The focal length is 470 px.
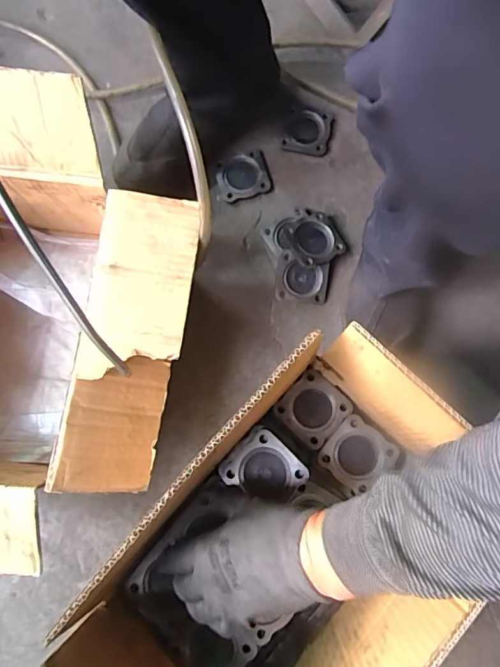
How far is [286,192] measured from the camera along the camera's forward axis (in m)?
0.662

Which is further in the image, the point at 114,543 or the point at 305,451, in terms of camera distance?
the point at 114,543

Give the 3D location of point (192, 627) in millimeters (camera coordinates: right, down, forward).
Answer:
(-56, 284, 458)

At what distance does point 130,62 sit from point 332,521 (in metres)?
0.655

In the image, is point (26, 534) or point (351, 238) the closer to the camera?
point (26, 534)

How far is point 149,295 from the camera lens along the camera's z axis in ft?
1.595

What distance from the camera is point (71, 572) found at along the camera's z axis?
0.596 metres

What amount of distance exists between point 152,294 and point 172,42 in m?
0.243

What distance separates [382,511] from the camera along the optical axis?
299mm

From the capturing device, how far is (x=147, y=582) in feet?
1.566

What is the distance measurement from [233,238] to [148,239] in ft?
0.621

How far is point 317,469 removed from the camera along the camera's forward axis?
51.8cm

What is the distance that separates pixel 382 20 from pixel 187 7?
0.307 metres

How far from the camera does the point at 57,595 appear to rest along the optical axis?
0.593 meters

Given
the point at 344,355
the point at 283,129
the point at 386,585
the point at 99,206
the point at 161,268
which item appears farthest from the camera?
the point at 283,129

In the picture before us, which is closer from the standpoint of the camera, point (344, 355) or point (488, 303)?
point (344, 355)

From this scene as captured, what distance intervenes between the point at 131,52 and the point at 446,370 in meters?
0.620

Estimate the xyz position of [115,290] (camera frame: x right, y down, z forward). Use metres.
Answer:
(-0.137, -0.044, 0.482)

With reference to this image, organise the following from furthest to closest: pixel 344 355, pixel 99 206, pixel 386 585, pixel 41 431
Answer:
pixel 41 431 > pixel 99 206 > pixel 344 355 > pixel 386 585

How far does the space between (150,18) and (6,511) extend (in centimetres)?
48.9

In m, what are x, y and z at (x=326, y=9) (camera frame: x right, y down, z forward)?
(0.107, -0.456, 0.667)

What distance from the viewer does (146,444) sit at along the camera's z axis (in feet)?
1.657

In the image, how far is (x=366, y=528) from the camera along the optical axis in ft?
1.003
